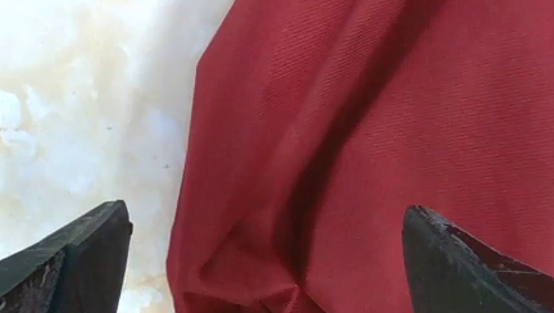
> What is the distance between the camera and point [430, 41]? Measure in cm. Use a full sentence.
The estimated depth of point [430, 41] from the camera is 18.0cm.
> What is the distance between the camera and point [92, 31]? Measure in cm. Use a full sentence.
The estimated depth of point [92, 31] from the camera is 23.2cm.
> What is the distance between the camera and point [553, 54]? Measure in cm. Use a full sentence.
The estimated depth of point [553, 54] from the camera is 17.5cm.
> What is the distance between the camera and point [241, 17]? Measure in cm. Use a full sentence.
The estimated depth of point [241, 17] from the camera is 17.1cm.
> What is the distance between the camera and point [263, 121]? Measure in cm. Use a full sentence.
The estimated depth of point [263, 121] from the camera is 17.1cm.
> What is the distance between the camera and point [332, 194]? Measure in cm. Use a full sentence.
The estimated depth of point [332, 194] from the camera is 18.3cm.
